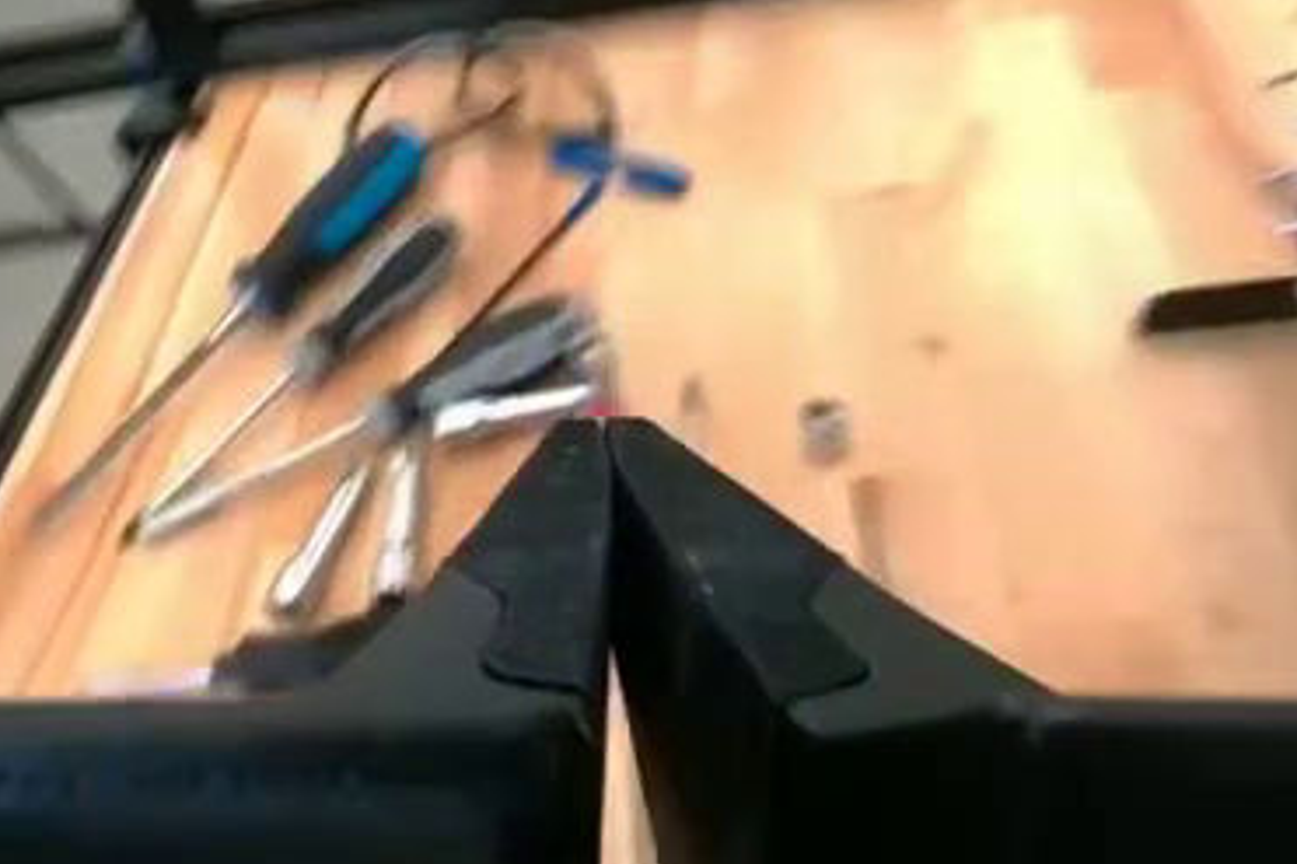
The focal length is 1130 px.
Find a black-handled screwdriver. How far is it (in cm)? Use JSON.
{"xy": [368, 180], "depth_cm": 55.2}
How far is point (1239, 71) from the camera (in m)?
0.50
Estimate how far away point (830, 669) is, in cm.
6.1
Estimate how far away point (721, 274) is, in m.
0.49
